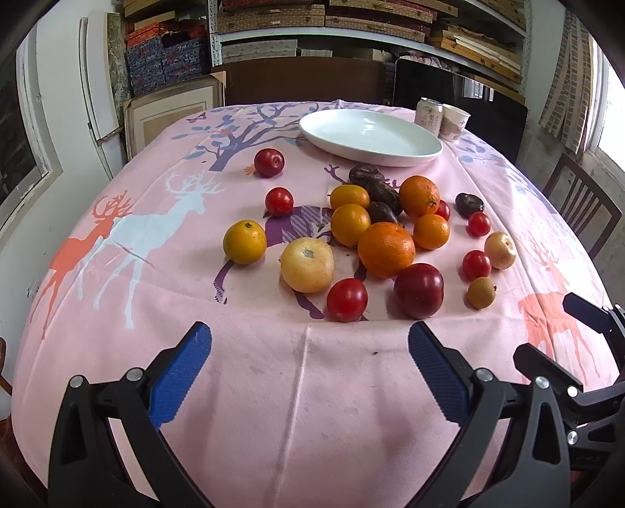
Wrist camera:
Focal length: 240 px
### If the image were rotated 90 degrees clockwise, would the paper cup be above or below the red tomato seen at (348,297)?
below

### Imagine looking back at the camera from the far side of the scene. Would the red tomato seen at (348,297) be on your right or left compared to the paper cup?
right

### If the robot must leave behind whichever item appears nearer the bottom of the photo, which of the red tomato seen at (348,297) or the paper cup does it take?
the paper cup

